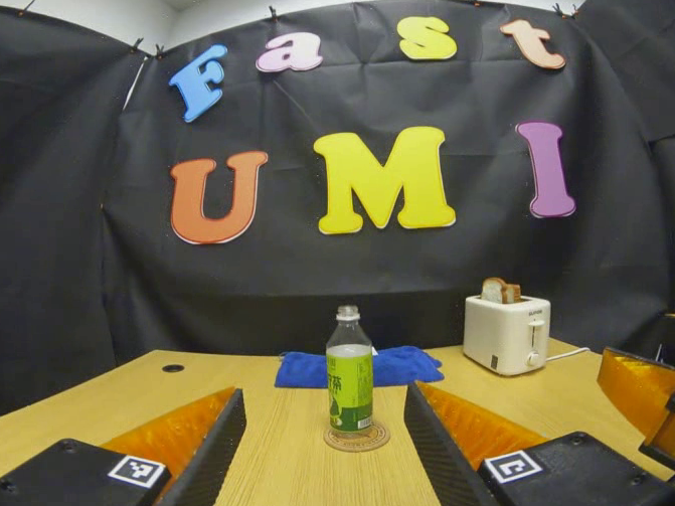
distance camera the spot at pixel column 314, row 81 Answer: about 82.3 cm
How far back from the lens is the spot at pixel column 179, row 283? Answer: about 77.2 cm
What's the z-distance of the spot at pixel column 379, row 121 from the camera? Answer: about 76.9 cm
